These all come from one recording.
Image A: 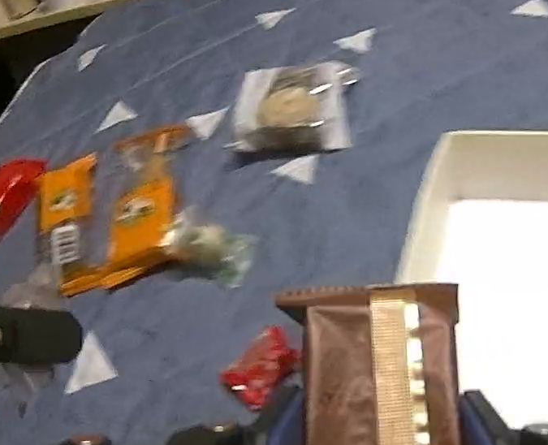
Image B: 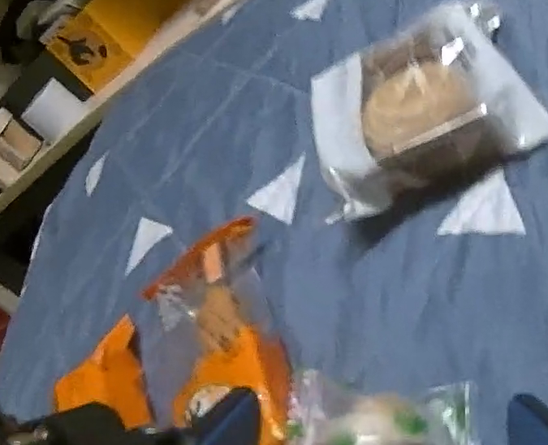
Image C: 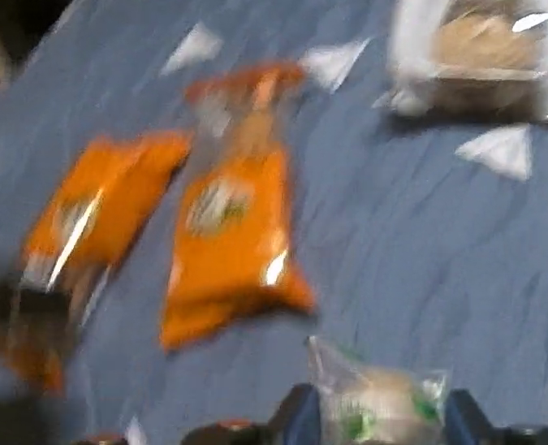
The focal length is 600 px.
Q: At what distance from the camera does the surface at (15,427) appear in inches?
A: 9.1 inches
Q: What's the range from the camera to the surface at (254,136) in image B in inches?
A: 12.9 inches
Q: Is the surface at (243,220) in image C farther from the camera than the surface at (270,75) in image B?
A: no
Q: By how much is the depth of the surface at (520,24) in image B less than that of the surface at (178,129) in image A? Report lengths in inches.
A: 9.2 inches
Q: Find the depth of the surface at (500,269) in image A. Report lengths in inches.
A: 12.9 inches
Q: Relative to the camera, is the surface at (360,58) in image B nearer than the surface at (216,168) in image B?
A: yes
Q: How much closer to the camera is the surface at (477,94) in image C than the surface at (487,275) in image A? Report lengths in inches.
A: 3.1 inches
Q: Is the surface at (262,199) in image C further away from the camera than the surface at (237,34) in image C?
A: no
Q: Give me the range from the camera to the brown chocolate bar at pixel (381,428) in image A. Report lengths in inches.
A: 4.7 inches
